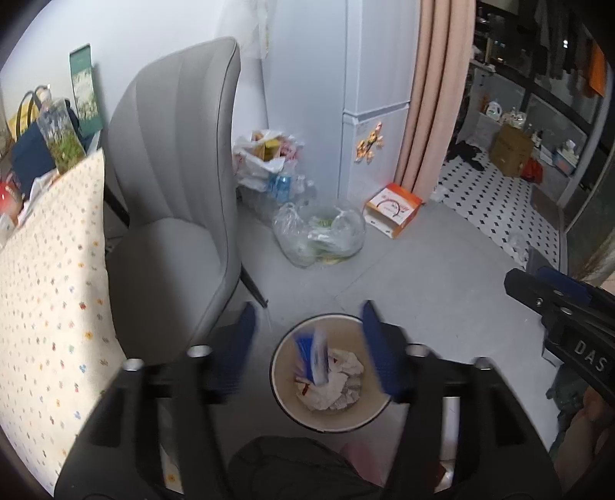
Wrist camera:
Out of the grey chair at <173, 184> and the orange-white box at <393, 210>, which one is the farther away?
The orange-white box

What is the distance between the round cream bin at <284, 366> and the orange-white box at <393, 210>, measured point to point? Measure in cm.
~89.1 cm

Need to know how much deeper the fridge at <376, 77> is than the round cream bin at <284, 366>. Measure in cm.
~16.7 cm

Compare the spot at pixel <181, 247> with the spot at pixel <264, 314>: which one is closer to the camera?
The spot at pixel <181, 247>

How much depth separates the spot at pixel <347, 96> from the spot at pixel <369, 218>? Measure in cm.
~49.9 cm

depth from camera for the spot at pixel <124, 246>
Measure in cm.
~55.0 cm

